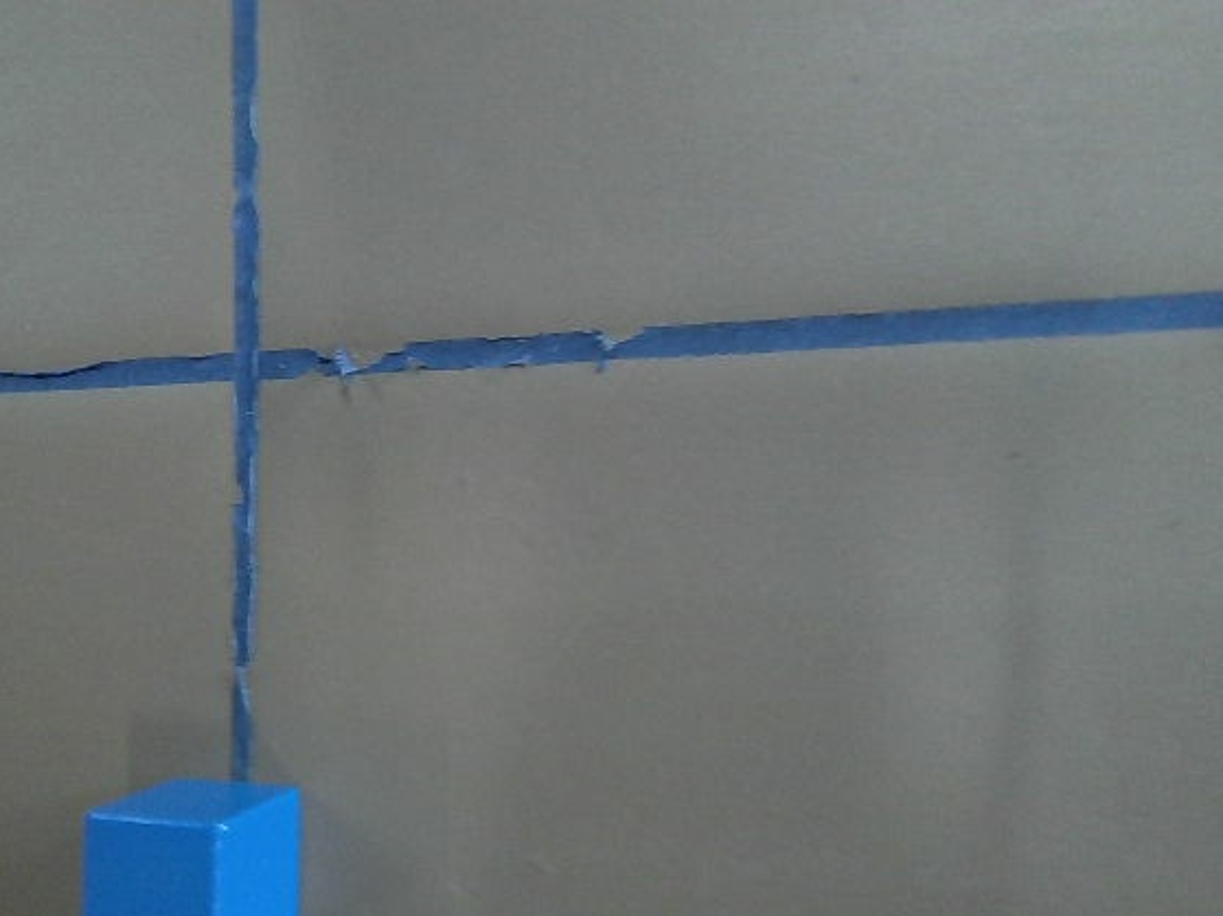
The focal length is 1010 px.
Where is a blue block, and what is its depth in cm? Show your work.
Pixel: (187, 860)
Endpoints: (84, 885), (299, 885)
Apparent size = 299 - 84 = 215 px
Real size ≈ 6.7 cm
Depth = focal length · real size / apparent size = 1010 · 6.7 / 215 = 31.5 cm
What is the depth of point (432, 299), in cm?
33.4
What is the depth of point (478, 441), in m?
0.329
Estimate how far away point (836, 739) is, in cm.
29.9
